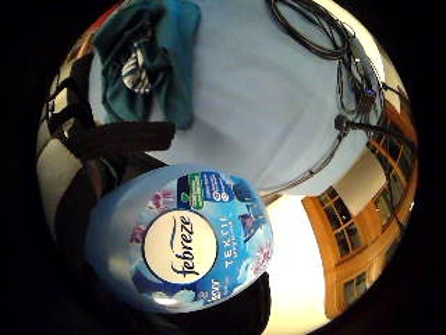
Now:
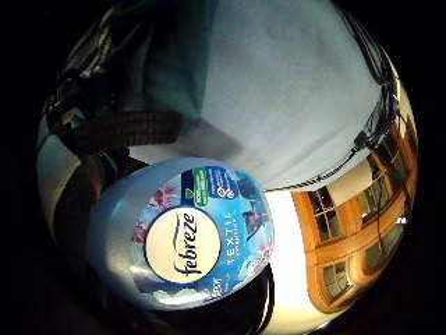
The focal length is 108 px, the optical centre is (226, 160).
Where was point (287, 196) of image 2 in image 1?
[302, 216]
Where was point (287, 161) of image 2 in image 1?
[263, 152]
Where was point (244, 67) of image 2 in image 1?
[208, 91]
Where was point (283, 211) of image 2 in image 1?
[299, 232]
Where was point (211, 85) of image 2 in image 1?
[194, 103]
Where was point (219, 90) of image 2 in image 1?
[198, 105]
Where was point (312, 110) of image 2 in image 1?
[262, 105]
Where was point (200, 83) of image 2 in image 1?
[188, 102]
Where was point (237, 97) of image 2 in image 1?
[208, 107]
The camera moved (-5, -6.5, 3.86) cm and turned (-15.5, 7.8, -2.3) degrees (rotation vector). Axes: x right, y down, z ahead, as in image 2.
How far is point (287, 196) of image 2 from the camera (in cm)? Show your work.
Match in image 1: (302, 216)
Lens distortion: too large to triangulate
Estimated depth ≈ 109.5 cm
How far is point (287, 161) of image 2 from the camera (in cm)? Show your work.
Match in image 1: (263, 152)
Lens distortion: too large to triangulate
Estimated depth ≈ 14.9 cm
